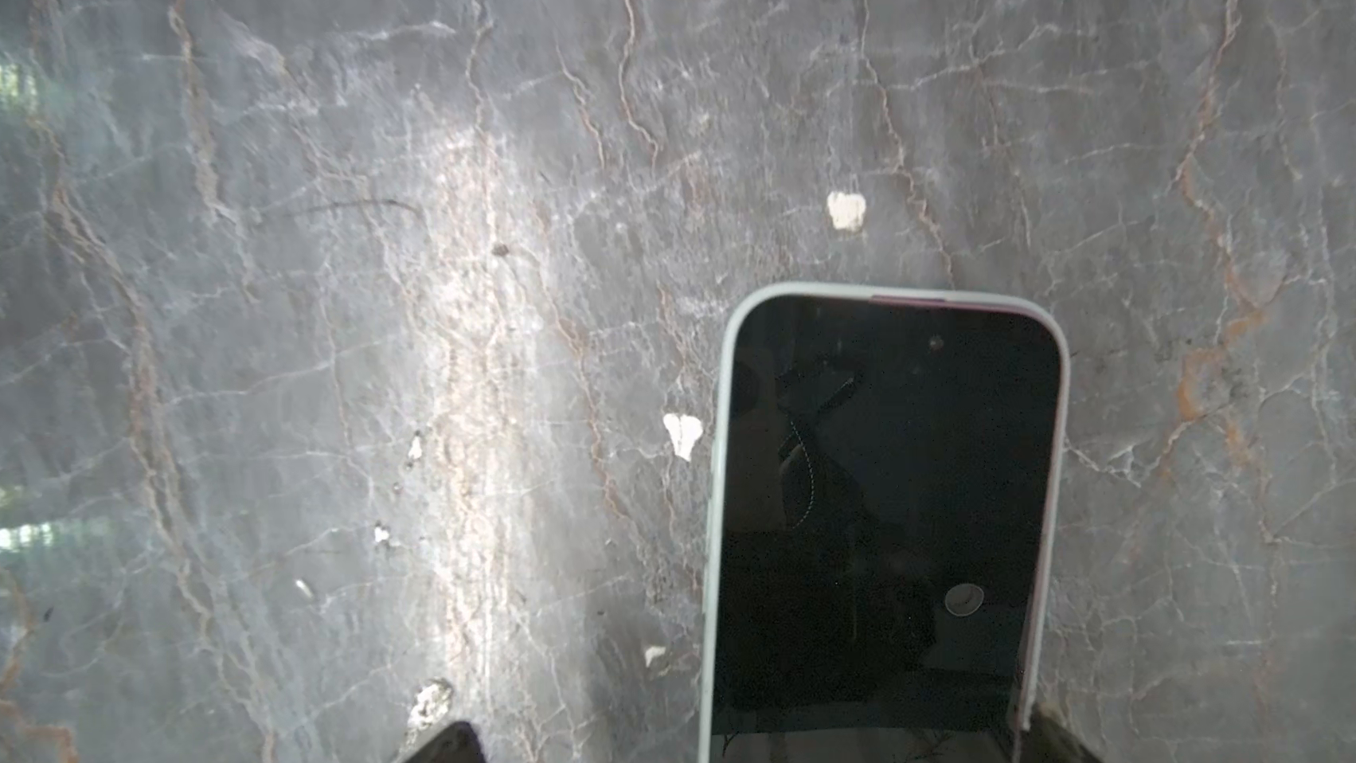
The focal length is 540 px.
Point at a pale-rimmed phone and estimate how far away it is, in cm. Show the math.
Pixel: (880, 519)
Edges: (704, 609), (1042, 632)
Span in the image = √((1042 − 704)² + (632 − 609)²) = 339 px
Physical span ≈ 7.6 cm
Distance = focal length × physical span ÷ span in the image = 540 × 7.6 ÷ 339 = 12.1 cm
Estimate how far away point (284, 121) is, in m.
0.113
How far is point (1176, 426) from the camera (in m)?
0.132
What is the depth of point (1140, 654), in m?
0.136
